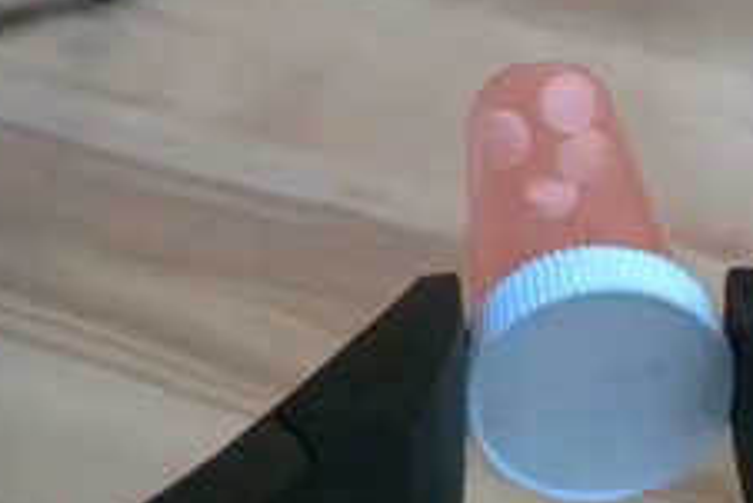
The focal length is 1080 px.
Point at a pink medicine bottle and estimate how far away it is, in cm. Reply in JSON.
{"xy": [604, 364], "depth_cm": 9.9}
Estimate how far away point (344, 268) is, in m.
0.288
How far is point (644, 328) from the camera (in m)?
0.098
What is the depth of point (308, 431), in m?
0.071
